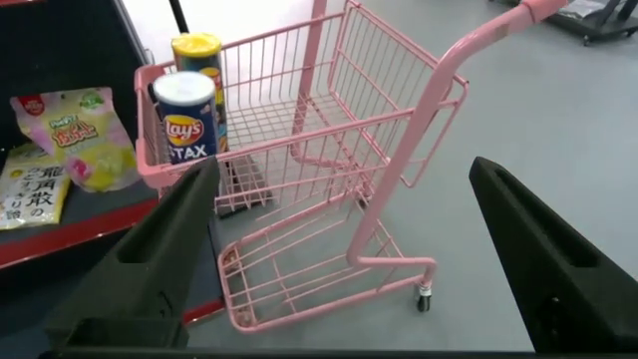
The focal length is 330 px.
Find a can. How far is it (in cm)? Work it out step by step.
Position in the image: (184, 89)
Endpoints: (162, 121), (212, 109)
Apparent span = sqrt((212 - 162)^2 + (121 - 109)^2) = 51 px
Actual span ≈ 6.0 cm
Depth = focal length * actual span / apparent span = 330 * 6.0 / 51 = 38.8 cm
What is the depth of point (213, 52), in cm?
47.1
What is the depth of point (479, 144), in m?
1.566
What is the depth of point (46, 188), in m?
0.662
